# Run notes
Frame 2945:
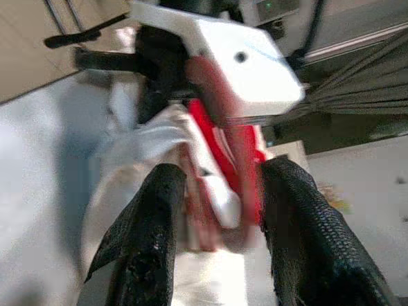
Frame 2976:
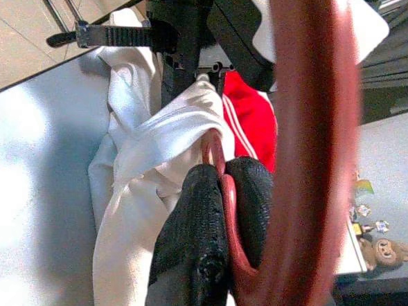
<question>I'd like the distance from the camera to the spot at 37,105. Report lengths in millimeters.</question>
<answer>149</answer>
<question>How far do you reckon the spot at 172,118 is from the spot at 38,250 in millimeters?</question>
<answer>85</answer>
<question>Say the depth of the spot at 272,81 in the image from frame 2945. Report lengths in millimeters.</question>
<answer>134</answer>
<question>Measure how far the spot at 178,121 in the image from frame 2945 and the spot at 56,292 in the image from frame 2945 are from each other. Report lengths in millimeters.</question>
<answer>112</answer>
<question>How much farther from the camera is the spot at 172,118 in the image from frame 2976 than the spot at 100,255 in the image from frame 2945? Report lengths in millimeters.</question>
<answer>68</answer>
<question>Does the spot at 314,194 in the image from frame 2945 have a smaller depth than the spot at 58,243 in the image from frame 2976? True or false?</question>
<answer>True.</answer>
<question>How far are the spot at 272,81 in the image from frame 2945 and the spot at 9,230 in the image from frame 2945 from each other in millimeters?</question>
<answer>143</answer>
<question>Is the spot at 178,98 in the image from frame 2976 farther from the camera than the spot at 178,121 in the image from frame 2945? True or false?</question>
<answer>False.</answer>
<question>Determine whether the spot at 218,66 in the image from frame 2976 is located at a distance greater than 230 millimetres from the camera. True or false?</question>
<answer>False.</answer>
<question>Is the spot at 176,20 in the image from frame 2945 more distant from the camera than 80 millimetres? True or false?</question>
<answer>True.</answer>
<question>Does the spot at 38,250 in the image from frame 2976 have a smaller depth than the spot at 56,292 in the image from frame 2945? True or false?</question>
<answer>True.</answer>
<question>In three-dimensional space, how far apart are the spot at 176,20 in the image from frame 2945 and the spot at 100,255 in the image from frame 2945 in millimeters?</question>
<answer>117</answer>
